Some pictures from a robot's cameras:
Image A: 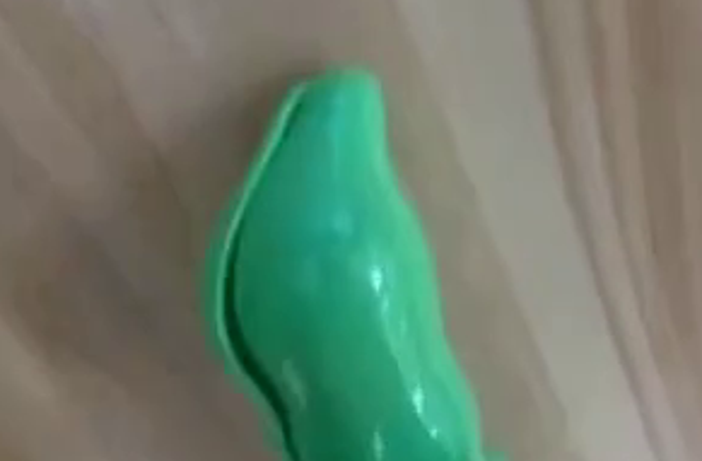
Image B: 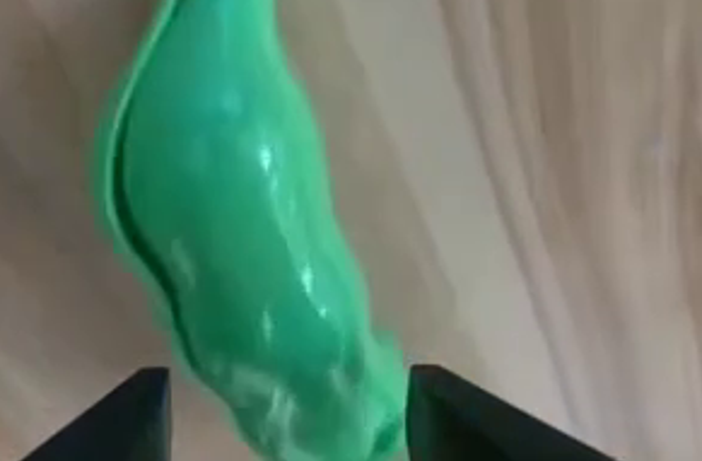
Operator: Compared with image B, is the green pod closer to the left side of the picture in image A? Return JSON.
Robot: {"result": "no"}
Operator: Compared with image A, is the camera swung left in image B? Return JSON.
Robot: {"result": "no"}
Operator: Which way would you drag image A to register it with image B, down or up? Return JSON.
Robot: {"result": "up"}
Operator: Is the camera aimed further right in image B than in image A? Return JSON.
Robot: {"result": "yes"}
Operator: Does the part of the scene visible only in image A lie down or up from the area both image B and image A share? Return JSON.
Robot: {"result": "up"}
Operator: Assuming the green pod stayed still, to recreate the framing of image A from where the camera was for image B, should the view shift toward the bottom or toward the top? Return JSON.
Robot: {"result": "toward the top"}
